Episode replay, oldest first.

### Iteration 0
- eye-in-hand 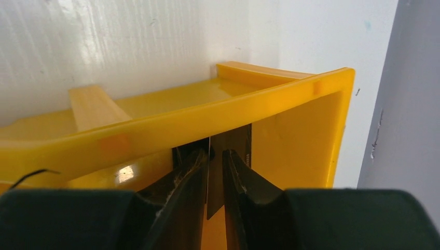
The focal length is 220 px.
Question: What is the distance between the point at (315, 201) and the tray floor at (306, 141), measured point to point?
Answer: about 120 mm

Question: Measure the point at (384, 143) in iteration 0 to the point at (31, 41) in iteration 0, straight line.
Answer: about 492 mm

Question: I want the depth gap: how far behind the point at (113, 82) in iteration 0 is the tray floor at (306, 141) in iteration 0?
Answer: about 21 mm


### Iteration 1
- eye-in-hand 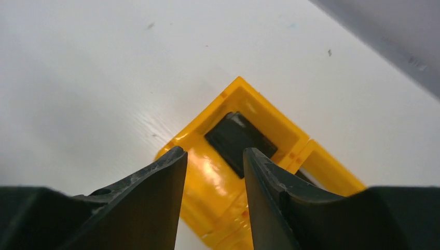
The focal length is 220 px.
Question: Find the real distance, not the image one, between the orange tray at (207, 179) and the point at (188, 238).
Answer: about 80 mm

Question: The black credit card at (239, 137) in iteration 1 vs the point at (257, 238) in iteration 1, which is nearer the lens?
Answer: the point at (257, 238) in iteration 1


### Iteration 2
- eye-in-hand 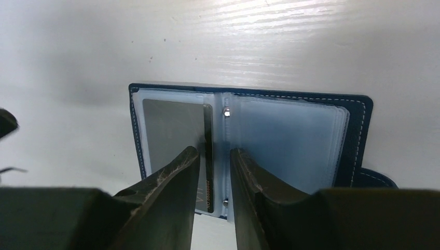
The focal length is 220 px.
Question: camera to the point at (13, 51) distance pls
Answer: about 220 mm

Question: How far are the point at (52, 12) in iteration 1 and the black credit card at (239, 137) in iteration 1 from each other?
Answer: about 382 mm

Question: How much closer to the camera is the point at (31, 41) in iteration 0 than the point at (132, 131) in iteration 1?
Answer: 234 mm

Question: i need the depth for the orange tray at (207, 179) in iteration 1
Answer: about 321 mm

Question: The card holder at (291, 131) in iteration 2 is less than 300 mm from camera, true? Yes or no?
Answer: yes

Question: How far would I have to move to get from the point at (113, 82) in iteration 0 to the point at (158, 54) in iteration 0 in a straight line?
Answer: about 31 mm

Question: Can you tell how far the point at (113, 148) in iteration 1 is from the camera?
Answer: about 323 mm

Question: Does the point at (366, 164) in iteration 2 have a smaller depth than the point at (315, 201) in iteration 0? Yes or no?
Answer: no

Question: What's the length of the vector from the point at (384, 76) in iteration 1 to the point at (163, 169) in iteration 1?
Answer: about 461 mm

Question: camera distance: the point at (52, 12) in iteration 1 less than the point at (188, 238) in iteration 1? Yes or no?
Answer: no

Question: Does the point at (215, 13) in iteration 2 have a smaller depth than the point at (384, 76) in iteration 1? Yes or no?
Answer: yes

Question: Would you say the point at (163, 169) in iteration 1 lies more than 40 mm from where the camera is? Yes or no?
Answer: yes

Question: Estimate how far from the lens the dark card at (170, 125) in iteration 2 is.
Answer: about 166 mm

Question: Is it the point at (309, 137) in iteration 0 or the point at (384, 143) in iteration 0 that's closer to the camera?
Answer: the point at (309, 137) in iteration 0

